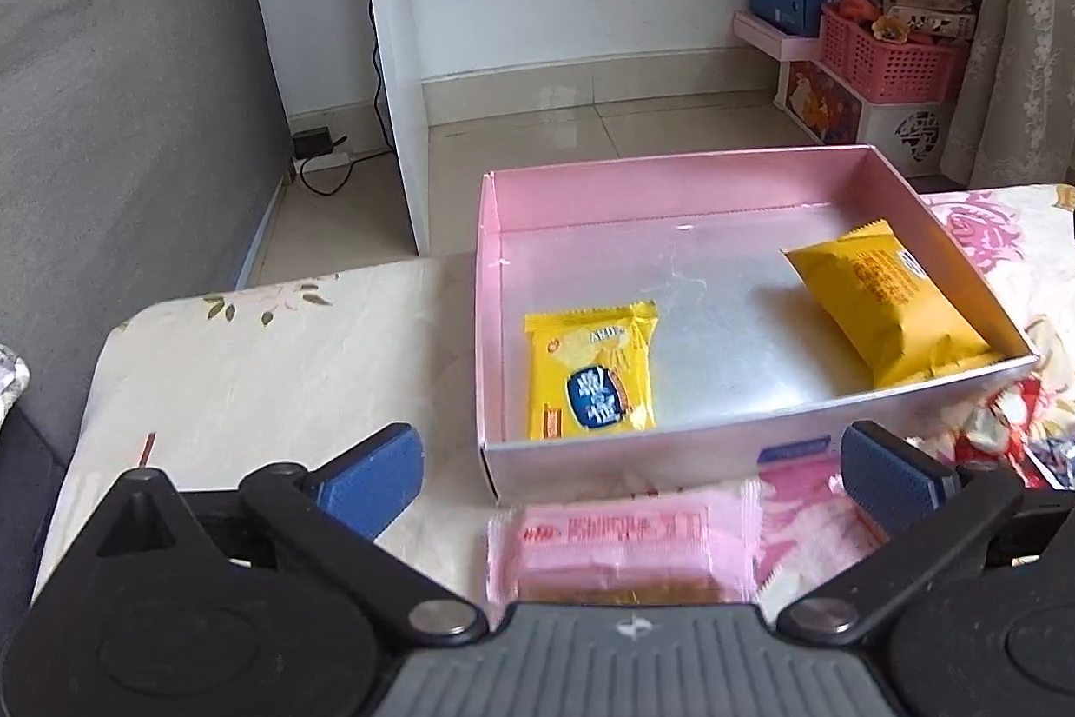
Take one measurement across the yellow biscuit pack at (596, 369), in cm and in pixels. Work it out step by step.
Actual size ≈ 5.3 cm
Opposite edges: (531, 372), (648, 368)
Size in the image = √((648 - 531)² + (372 - 368)²) = 117 px
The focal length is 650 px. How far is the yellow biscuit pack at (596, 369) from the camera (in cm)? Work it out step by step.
Depth = focal length · actual size / size in the image = 650 · 5.3 / 117 = 29.4 cm
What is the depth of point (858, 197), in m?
0.416
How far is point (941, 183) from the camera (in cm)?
106.2
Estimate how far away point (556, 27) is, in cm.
115.2
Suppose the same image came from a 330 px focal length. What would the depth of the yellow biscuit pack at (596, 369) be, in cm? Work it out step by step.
Depth = focal length · actual size / size in the image = 330 · 5.3 / 117 = 14.9 cm
